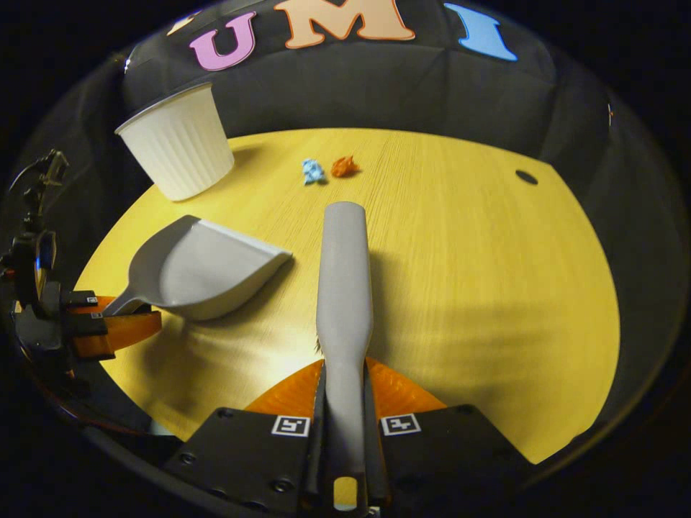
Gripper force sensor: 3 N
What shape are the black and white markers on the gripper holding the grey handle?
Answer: Square
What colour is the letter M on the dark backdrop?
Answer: Light orange
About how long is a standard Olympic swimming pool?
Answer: 50 metres
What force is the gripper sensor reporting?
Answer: The gripper force sensor reports 3 N.
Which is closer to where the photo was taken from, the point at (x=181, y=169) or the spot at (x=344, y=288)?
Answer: the spot at (x=344, y=288)
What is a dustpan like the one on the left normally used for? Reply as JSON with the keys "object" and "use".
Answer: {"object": "dustpan", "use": "collecting swept-up dirt and debris"}
